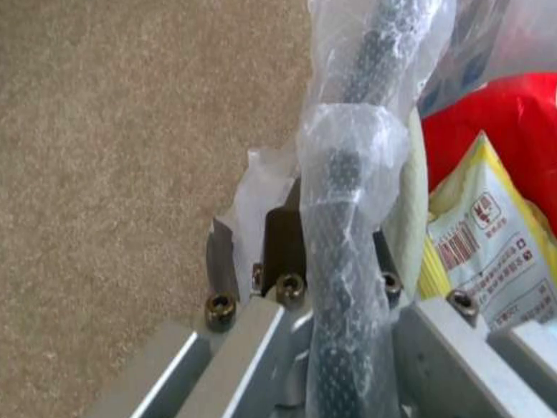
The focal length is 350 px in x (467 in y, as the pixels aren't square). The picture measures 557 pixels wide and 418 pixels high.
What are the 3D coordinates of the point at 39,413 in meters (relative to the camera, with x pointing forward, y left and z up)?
(0.309, 0.209, -0.134)

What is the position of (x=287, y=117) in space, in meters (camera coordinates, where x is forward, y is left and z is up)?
(0.428, -0.012, 0.083)

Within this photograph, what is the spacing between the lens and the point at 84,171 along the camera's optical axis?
0.38 metres

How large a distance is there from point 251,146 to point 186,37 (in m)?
0.14

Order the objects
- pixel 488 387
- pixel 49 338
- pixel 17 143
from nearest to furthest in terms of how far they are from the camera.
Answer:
1. pixel 488 387
2. pixel 49 338
3. pixel 17 143

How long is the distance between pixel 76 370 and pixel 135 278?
0.08 m

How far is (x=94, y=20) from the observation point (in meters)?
0.44

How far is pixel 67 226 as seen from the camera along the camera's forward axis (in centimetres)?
36.2

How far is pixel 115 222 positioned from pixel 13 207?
4.10 inches

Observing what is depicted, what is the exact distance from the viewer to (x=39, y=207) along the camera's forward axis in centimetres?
36.5

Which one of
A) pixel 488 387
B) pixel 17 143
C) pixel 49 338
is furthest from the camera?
pixel 17 143

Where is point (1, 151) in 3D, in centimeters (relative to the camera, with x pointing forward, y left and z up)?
(37.9, 29.9, 4.6)

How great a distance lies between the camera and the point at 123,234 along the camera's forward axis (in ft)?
1.20

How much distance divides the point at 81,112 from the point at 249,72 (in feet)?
0.65

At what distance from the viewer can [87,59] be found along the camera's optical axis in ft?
1.39

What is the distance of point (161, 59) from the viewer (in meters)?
0.43

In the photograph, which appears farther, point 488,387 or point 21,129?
point 21,129

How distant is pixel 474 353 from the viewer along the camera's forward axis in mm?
75

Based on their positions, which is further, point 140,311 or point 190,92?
point 190,92

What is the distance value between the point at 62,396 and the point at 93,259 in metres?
0.10

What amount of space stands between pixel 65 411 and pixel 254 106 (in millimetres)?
302

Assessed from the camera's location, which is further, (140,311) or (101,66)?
(101,66)

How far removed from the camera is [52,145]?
15.23 inches
